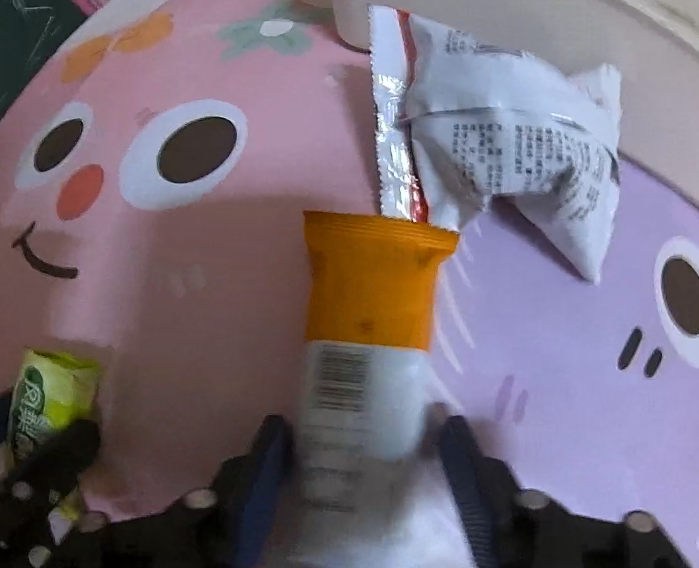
Checking: how far is point [566, 175] from my camera right now (m)?
0.097
which one closer to camera, point [634, 246] or point [538, 515]?
point [538, 515]
Point [250, 388] is how far from the camera (m)?
0.125
Give me the direct distance from point [250, 388] to point [566, 175]. I need it in m.
0.122
Which object has the greater depth, point [68, 143] or point [292, 263]?
point [68, 143]
how far apart point [653, 178] and point [68, 143]
I need it in m.
0.327
